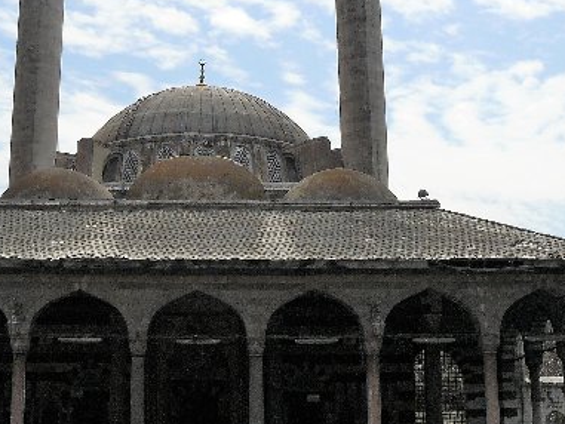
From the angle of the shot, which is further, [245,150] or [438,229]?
[245,150]

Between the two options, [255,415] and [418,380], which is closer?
[255,415]

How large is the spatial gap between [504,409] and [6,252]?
17.0 meters

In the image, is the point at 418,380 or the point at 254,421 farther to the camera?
the point at 418,380

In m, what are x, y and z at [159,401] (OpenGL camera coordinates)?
(-3.66, -5.61, -28.74)

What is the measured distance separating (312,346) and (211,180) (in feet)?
25.3

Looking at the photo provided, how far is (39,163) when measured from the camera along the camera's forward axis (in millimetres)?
41165

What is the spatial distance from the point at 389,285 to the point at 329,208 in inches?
213

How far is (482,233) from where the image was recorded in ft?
91.3

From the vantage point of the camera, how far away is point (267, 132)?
4589 cm

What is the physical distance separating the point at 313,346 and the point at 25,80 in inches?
783

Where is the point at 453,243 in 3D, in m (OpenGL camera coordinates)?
(4.64, -0.86, -26.73)

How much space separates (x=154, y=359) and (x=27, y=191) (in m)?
8.83

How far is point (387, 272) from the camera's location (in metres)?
25.5

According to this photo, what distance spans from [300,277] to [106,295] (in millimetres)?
5095

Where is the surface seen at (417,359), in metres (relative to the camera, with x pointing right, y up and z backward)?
(4.33, -4.74, -31.69)

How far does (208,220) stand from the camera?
28.3 m

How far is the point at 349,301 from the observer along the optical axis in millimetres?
25349

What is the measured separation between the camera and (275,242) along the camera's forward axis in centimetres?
2657

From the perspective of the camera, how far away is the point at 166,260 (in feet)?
81.0

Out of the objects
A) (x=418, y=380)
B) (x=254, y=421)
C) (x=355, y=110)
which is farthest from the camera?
(x=355, y=110)

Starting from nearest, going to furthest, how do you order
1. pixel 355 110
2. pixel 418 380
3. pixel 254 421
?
pixel 254 421 → pixel 418 380 → pixel 355 110

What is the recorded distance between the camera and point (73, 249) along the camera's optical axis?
25376 millimetres
